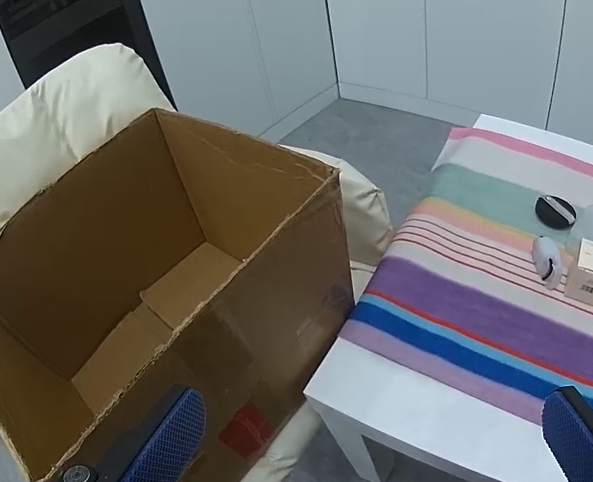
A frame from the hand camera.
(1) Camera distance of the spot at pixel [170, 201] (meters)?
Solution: 0.505
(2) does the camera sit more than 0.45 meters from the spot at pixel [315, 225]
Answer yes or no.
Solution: no
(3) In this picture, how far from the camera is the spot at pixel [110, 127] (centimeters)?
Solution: 56.2
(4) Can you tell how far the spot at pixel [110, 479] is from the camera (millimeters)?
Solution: 66
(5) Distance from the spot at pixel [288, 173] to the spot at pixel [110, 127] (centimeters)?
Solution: 38.4
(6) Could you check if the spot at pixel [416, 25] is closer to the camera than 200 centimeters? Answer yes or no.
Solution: yes
